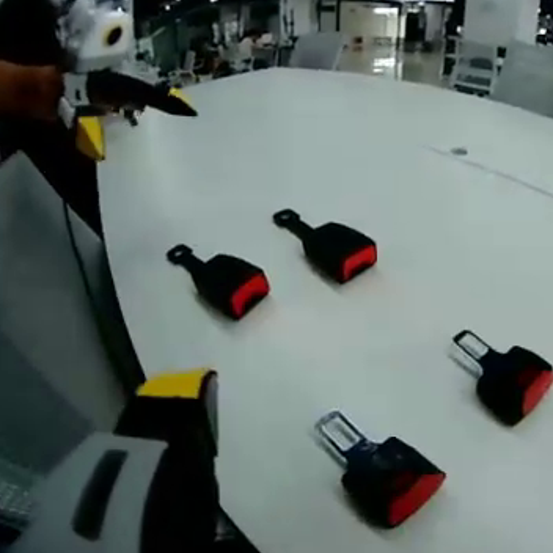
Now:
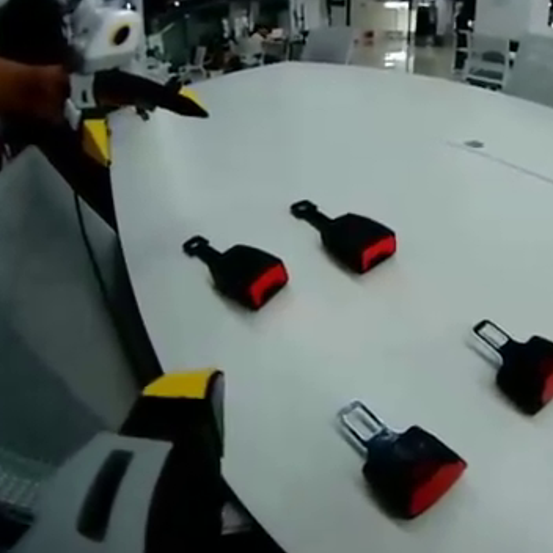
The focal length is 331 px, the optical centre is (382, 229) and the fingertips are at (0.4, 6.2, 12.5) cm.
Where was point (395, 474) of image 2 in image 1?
[374, 484]
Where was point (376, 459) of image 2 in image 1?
[355, 469]
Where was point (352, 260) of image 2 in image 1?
[333, 269]
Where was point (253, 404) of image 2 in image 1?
[236, 413]
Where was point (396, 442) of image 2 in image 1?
[375, 452]
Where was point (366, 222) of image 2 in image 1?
[348, 231]
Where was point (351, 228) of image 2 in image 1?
[332, 237]
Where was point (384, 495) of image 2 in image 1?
[363, 505]
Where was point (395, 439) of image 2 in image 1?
[374, 449]
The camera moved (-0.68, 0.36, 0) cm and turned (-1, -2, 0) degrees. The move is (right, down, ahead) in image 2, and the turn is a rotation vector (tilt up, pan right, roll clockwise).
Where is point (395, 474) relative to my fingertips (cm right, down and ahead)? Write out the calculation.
Same point in image 1: (374, 484)
Lens distortion: too large to triangulate
Estimated depth ≈ 15.0 cm
Right of the camera ≈ 0.7 cm
Down from the camera ≈ 13.9 cm
From the fingertips = (right, down, depth) − fingertips = (0.7, 13.9, 15.0) − (0.4, 6.2, 12.5) = (0.3, 7.7, 2.5) cm
Between the fingers? no
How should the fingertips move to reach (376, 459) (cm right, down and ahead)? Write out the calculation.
Same point in image 1: (355, 469)
Lens distortion: too large to triangulate
Estimated depth ≈ 16.1 cm
Right of the camera ≈ -0.4 cm
Down from the camera ≈ 13.6 cm
From the fingertips = (right, down, depth) − fingertips = (-0.4, 13.6, 16.1) − (0.4, 6.2, 12.5) = (-0.8, 7.4, 3.6) cm
Between the fingers? no
